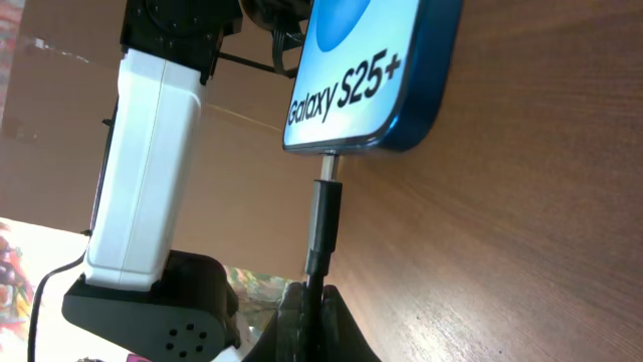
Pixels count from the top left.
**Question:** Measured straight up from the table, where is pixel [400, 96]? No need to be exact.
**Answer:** 0.31 m

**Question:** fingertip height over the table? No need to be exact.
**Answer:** 0.30 m

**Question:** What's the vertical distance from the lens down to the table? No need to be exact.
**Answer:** 0.34 m

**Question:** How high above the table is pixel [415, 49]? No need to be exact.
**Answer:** 0.31 m

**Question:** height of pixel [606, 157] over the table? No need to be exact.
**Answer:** 0.00 m

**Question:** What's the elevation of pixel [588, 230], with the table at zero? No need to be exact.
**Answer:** 0.00 m

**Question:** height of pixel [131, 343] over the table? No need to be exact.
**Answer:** 0.35 m

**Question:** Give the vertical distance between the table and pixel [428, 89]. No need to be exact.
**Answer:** 0.31 m

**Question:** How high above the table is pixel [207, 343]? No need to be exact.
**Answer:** 0.30 m

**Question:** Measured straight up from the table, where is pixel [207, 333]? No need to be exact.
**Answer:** 0.30 m

